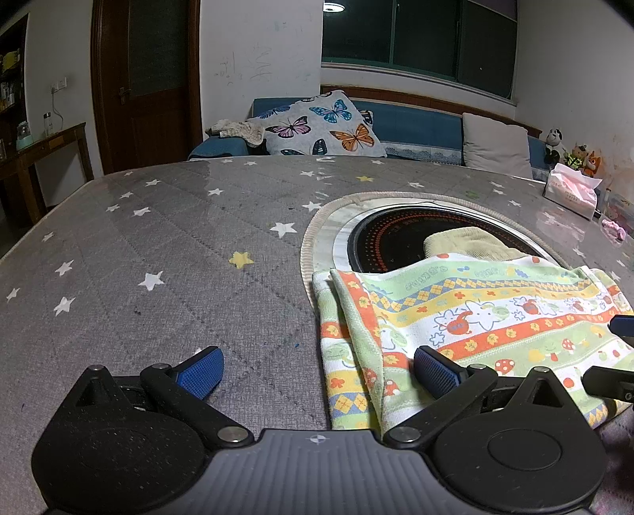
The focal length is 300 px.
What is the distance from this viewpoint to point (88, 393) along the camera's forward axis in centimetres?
6.8

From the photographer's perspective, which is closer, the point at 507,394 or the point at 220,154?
the point at 507,394

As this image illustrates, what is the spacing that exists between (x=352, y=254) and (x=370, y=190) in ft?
0.514

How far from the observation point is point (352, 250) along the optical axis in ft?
0.851

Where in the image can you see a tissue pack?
(571, 190)

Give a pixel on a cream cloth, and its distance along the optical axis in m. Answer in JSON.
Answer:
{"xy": [464, 242], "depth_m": 0.259}

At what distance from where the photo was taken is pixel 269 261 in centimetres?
23.4

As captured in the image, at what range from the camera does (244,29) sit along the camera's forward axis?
1292 millimetres

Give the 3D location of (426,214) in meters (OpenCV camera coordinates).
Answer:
(0.127, -0.075, 0.329)

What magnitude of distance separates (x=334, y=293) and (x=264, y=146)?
1.389 metres

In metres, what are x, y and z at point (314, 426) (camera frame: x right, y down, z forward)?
(-0.002, 0.070, 0.129)

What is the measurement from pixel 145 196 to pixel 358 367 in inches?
14.64

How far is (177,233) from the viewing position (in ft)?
0.875

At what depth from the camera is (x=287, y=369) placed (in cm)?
15.5

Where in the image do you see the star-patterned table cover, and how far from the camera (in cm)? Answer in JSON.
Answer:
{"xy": [178, 258], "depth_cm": 23.4}

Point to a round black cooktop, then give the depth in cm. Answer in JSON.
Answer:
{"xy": [396, 234], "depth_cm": 28.8}

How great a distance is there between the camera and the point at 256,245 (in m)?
0.252

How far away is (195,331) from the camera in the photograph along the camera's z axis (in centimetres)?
17.2

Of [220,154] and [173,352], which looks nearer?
[173,352]

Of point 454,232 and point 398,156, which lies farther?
point 398,156

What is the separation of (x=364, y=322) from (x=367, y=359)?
24mm

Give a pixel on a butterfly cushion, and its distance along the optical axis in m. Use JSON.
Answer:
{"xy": [321, 127], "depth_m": 1.352}
